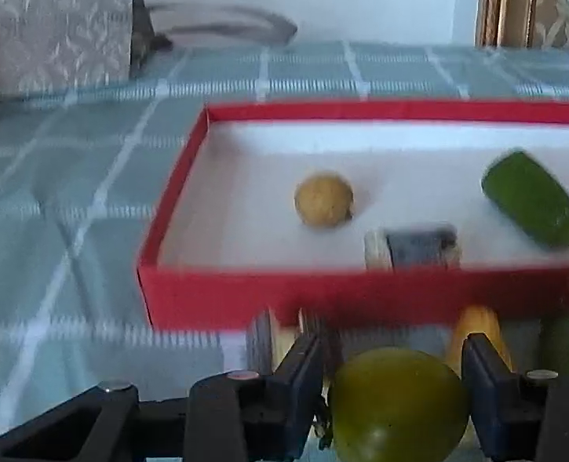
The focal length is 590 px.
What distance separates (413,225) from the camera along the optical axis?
0.30 m

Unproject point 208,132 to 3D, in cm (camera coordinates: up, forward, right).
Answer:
(6.3, 37.8, -5.1)

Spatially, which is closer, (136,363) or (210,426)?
(210,426)

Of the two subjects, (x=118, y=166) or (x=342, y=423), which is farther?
(x=118, y=166)

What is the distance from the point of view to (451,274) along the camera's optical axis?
217mm

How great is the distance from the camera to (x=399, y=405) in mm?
120

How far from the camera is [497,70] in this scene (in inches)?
22.64

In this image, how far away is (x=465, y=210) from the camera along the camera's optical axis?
31.5 cm

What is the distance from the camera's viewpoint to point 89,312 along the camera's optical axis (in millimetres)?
253

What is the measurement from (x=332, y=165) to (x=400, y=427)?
26.4 cm

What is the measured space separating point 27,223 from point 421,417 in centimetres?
27.7

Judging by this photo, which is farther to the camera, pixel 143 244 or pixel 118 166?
pixel 118 166

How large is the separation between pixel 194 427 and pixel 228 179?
0.28 m

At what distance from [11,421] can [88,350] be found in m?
0.05

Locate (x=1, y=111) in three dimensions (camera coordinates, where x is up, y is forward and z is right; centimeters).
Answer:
(10.7, 50.2, -27.1)

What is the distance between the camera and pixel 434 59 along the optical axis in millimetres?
605

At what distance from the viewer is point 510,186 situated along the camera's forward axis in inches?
11.49

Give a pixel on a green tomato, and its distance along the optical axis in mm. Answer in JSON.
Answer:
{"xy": [399, 415], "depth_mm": 119}
